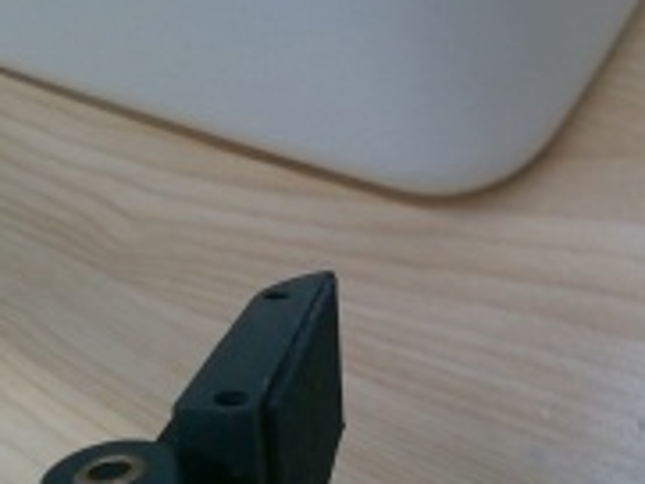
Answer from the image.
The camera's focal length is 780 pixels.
Which one is more distant from the lens: point (222, 457) or point (525, 72)? Reply in plain English. Answer: Comparing point (525, 72) and point (222, 457), the more distant object is point (525, 72).
Between point (197, 8) and point (375, 389), how far is it (centimeters)? Reply in plain English. Answer: A straight line from point (375, 389) to point (197, 8) would be 9.5 cm long.
From the camera's point of view, is point (336, 115) more than 40 cm away? Answer: no
Estimate how far from the lens point (390, 144) is. Measure in centimeters. Reply in plain English. Answer: The depth of point (390, 144) is 18.5 cm.
So how far away from us is point (561, 48) in this picture (centimeters)? Reply in plain English. Answer: Point (561, 48) has a depth from the camera of 17.3 cm.
distance from camera to point (197, 8) (centimeters)? Reply in plain English. Answer: Point (197, 8) is at a depth of 18.5 cm.
